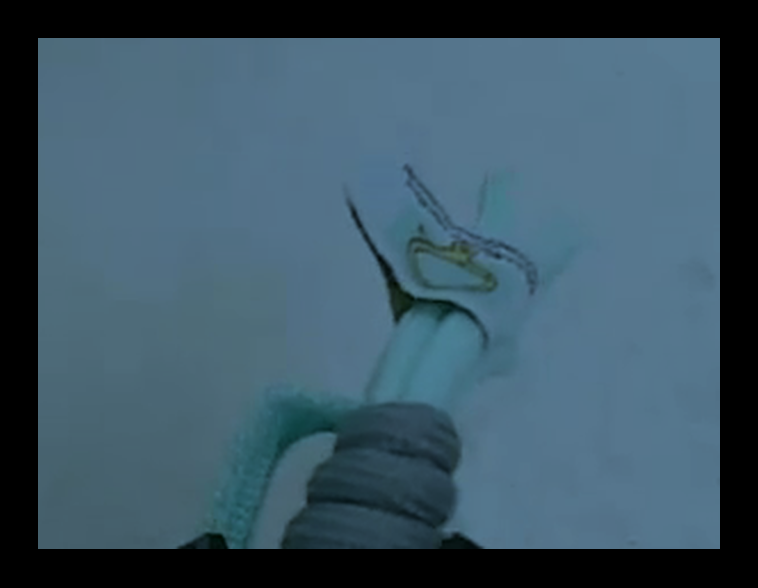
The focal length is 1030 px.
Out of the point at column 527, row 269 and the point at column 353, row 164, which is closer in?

point at column 527, row 269

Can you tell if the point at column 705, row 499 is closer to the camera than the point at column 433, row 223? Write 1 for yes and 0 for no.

0

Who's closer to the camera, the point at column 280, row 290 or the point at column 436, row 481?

point at column 436, row 481

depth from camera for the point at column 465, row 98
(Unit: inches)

14.6

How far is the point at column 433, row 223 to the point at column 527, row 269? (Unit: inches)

0.7

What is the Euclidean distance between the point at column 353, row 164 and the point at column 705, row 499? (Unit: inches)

6.5

